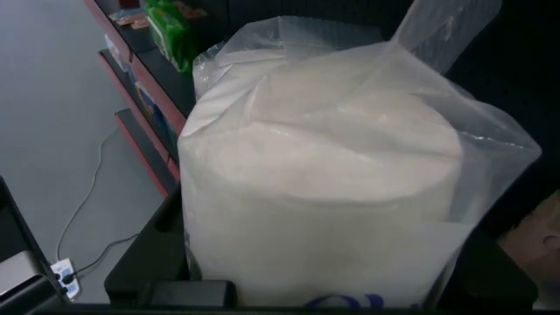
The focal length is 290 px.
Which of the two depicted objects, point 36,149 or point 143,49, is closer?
point 143,49

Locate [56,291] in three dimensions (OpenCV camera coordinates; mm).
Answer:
(-322, 197, 430)

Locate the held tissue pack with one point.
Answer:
(324, 175)

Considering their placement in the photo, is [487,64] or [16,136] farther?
[16,136]

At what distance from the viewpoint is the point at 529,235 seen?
0.31 metres

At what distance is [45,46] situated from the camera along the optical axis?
144.3 centimetres

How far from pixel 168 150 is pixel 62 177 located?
2.498ft

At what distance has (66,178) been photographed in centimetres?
135.7

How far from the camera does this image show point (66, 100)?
1.41m

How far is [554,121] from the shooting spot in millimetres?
338

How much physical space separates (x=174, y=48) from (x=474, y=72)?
0.56m

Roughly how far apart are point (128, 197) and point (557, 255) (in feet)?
4.81

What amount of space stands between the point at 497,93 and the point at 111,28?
2.813 ft

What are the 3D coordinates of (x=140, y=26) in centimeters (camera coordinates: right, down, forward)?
(-34.8, -34.2, 74.9)

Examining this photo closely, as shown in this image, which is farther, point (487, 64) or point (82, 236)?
point (82, 236)

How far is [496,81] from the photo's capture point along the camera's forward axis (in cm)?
37.6

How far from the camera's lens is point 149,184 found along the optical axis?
1.41 meters

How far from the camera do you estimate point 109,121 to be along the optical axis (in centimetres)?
149.4
